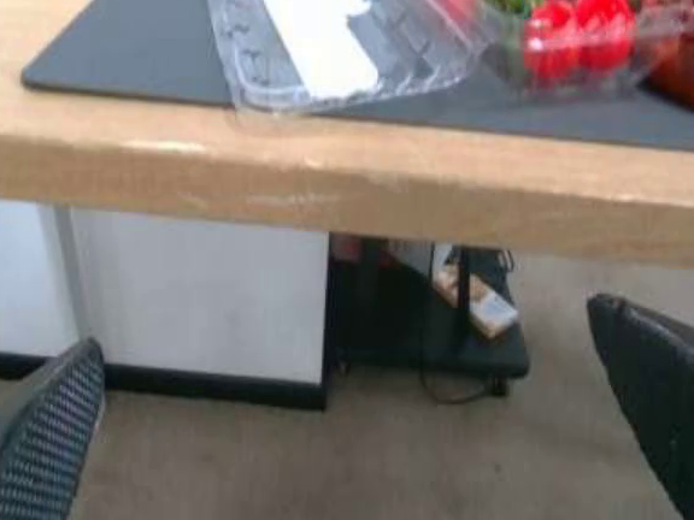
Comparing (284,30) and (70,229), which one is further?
(70,229)

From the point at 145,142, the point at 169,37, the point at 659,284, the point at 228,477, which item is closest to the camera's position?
the point at 145,142

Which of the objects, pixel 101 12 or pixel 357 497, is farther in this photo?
pixel 357 497

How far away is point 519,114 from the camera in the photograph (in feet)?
0.823

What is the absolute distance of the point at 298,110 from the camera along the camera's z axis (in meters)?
0.231

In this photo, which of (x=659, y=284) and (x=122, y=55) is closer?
(x=122, y=55)

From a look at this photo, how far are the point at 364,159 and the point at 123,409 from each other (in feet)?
3.284

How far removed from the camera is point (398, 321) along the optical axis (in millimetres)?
1238

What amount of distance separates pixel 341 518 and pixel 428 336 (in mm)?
363

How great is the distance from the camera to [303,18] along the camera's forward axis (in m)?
0.306

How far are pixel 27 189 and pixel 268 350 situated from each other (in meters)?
0.897

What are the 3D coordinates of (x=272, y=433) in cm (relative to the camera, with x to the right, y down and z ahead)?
(-14.0, 25.1, 109.2)

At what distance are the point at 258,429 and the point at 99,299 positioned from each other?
34.8cm

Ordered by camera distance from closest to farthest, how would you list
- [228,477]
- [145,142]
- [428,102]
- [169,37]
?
[145,142] < [428,102] < [169,37] < [228,477]

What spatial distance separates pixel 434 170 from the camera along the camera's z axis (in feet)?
0.706

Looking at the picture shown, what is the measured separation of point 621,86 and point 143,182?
206 millimetres

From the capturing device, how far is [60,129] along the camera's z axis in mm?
210

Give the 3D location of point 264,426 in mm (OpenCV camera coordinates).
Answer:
(-157, 242, 1099)

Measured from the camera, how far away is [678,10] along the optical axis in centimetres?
26.3

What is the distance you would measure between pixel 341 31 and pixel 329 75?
0.043m

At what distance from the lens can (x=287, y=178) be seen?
0.694 feet

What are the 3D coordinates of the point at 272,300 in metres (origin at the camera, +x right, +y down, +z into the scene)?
(-0.133, 0.057, 1.045)

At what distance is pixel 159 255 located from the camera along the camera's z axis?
99.9 cm
